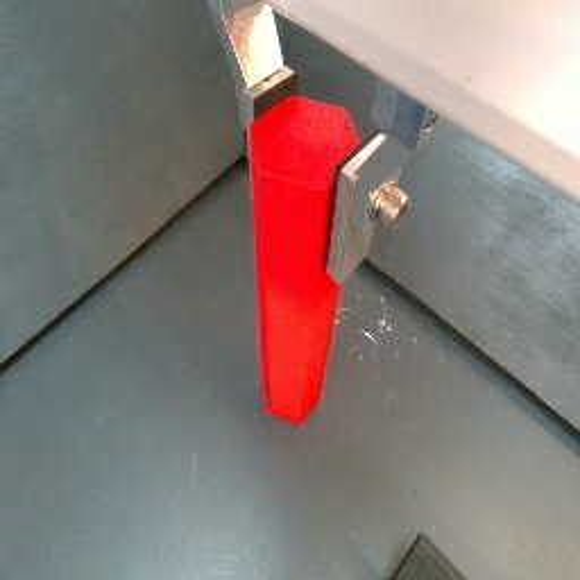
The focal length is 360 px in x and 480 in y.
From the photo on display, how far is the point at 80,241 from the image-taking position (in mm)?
265

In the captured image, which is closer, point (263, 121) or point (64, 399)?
point (263, 121)

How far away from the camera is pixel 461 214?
25.7 centimetres

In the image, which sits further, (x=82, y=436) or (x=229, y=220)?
(x=229, y=220)

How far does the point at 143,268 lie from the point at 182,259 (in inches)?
1.23

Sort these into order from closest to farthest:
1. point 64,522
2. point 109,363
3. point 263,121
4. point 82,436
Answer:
point 263,121
point 64,522
point 82,436
point 109,363

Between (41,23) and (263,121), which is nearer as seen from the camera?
(263,121)

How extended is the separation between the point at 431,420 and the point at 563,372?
0.087 m

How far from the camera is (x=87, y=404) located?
0.236m

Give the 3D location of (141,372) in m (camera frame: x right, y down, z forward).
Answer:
(-0.099, 0.042, 0.248)

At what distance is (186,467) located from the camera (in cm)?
22.0

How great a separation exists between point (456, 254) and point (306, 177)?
17.7 cm

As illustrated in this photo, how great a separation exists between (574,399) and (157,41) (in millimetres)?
365

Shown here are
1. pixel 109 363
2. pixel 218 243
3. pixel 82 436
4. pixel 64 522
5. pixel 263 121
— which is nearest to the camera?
pixel 263 121

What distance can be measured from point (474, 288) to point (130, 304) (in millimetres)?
256

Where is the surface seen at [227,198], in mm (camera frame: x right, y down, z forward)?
(-51, -66, 329)

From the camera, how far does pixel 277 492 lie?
215 mm

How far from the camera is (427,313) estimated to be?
27.7 centimetres

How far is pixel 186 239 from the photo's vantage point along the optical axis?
0.305 metres

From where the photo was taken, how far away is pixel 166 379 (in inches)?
9.68

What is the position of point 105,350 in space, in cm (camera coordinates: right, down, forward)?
(-12.8, 3.1, 25.5)

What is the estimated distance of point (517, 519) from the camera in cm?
21.2

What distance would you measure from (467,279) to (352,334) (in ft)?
0.288
